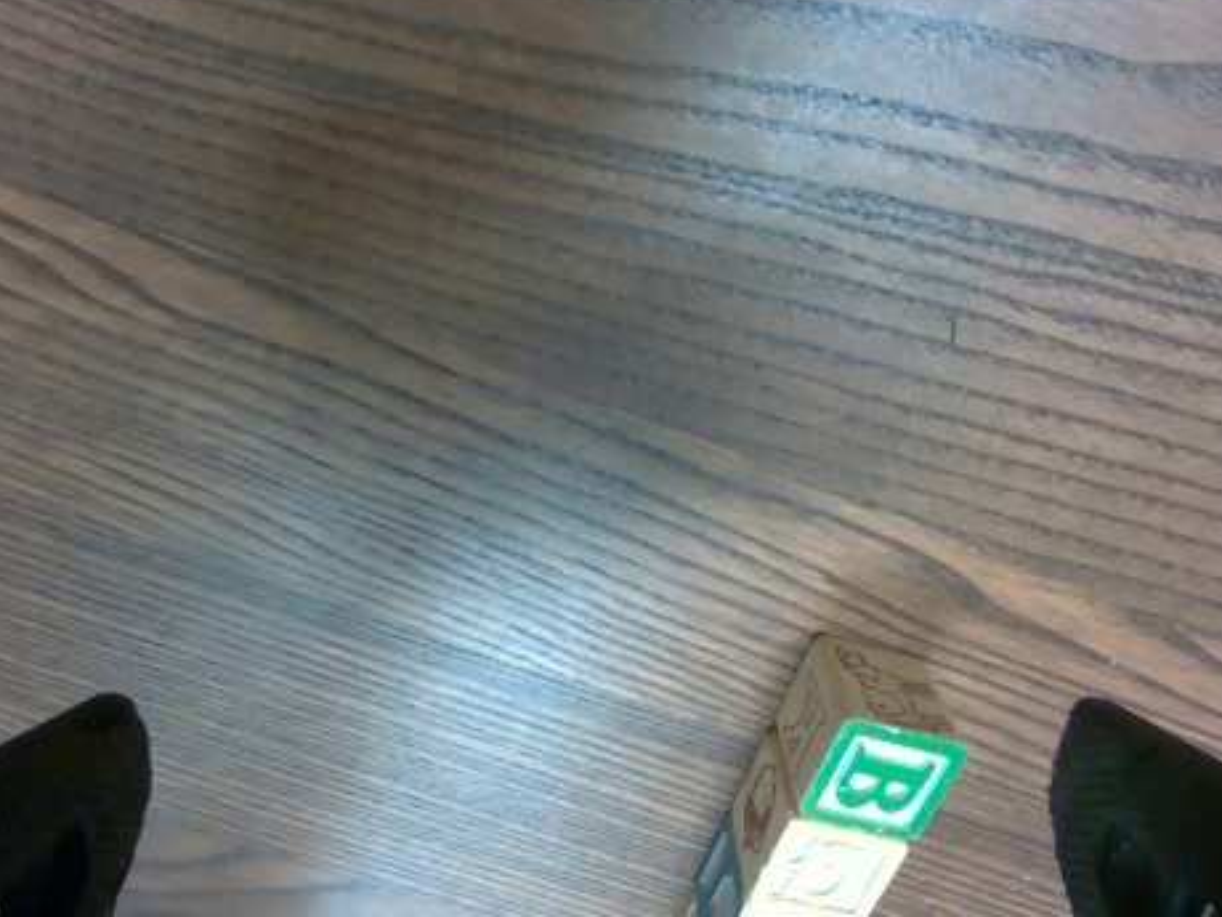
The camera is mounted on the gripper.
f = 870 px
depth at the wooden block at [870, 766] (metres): 0.188
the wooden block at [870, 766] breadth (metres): 0.044
